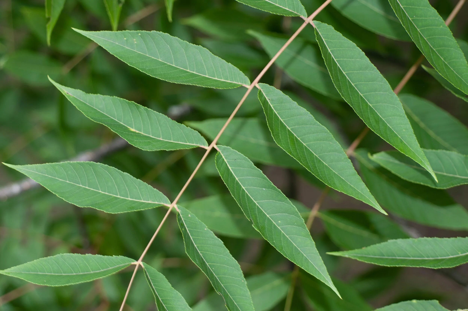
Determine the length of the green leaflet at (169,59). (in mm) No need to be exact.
approx. 90 millimeters
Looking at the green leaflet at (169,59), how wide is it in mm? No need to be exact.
approx. 21 millimeters
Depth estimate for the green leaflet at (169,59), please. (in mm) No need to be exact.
approx. 279 millimeters
